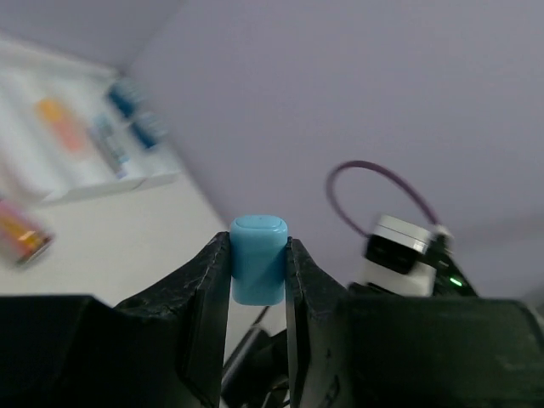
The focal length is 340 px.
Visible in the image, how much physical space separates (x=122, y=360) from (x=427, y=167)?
73.8 cm

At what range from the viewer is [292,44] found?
2.425 ft

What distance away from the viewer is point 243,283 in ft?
0.441

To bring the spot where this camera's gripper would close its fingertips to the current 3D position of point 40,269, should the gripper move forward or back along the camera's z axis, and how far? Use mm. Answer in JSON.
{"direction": "forward", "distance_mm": 245}

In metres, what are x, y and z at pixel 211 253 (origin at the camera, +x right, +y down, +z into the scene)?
(-0.021, 0.016, 0.118)

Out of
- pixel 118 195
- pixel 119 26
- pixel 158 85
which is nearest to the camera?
pixel 118 195

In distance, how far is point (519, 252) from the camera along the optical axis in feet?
2.184

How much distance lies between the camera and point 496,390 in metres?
0.029

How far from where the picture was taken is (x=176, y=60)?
0.826m

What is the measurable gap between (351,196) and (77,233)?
538mm

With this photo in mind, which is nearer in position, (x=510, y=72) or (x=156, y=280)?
(x=156, y=280)

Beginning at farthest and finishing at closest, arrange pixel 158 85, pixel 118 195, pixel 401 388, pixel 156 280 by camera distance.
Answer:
pixel 158 85, pixel 118 195, pixel 156 280, pixel 401 388

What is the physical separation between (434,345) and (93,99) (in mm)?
778

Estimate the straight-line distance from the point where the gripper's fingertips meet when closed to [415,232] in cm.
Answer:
14.9

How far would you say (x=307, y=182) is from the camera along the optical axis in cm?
77.7

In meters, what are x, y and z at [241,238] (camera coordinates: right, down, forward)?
(-0.012, 0.012, 0.129)

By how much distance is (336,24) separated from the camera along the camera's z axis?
70.5 centimetres

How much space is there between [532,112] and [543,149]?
0.236 ft

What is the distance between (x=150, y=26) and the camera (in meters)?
0.797

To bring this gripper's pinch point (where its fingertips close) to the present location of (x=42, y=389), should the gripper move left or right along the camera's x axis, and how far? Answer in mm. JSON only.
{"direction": "left", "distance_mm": 16}

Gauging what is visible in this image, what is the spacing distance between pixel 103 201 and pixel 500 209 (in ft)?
2.439

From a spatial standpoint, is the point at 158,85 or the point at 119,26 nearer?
the point at 119,26

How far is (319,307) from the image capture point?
0.239 ft

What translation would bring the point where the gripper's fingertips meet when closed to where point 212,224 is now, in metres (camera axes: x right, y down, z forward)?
(-0.131, 0.025, 0.629)

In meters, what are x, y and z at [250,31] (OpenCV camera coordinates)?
(-0.050, -0.403, 0.763)

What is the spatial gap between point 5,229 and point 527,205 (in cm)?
83.9

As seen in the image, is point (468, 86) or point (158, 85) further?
point (158, 85)
